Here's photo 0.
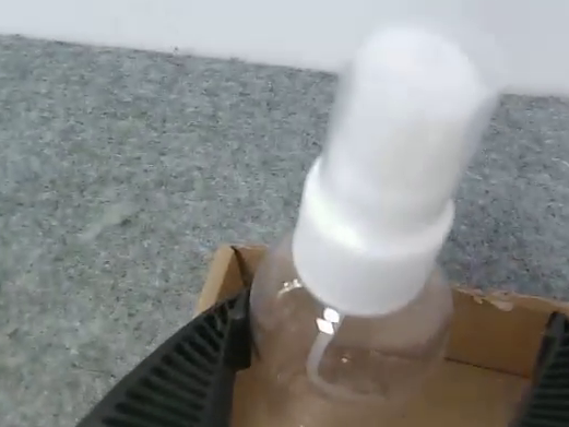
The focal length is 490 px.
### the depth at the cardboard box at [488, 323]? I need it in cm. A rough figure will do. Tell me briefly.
16 cm, roughly.

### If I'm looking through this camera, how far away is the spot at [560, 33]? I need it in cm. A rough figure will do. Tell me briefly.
Somewhere near 23 cm.

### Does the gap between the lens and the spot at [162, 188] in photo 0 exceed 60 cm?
No.

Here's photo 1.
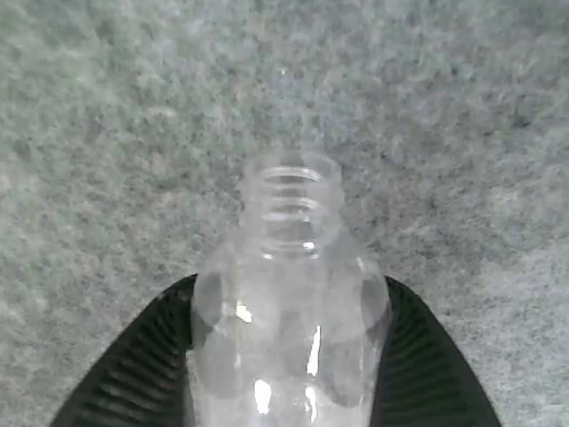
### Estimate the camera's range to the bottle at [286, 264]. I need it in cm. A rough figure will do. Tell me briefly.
12 cm or so.

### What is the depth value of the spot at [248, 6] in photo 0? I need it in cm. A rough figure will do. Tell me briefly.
About 25 cm from the camera.

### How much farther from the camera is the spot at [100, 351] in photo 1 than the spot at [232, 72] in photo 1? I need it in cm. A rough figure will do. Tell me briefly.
Approximately 4 cm.

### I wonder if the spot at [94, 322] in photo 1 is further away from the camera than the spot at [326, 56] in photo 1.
Yes.

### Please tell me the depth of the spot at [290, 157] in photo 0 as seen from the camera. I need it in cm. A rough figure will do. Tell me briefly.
Somewhere near 24 cm.

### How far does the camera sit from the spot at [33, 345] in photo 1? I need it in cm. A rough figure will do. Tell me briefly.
15 cm.

